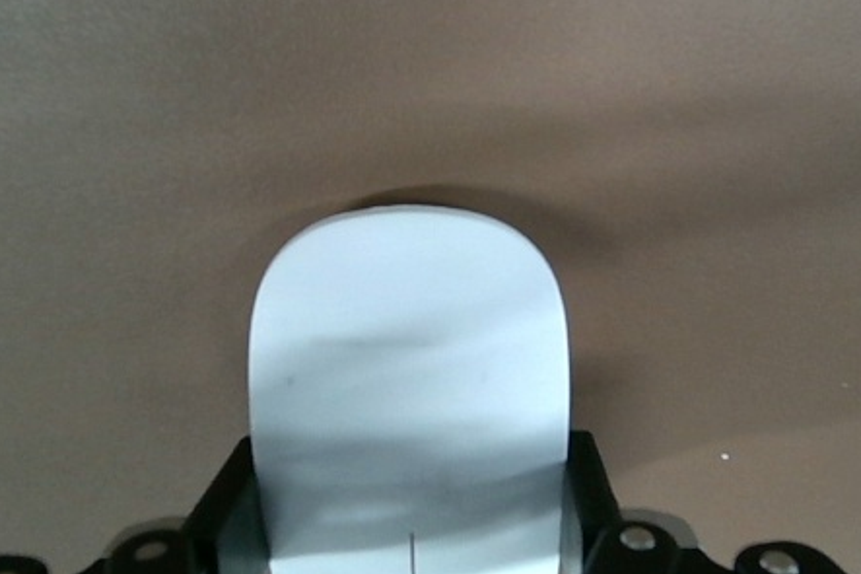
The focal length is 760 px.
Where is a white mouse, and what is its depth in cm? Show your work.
Position in the image: (409, 380)
Edge pixels: (251, 424), (568, 424)
Span in pixels = 568 - 251 = 317 px
Real span ≈ 5.8 cm
Depth = focal length * real span / span in pixels = 760 * 5.8 / 317 = 13.9 cm
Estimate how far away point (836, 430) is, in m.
0.165
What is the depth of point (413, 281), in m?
0.133
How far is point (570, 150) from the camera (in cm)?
13.9
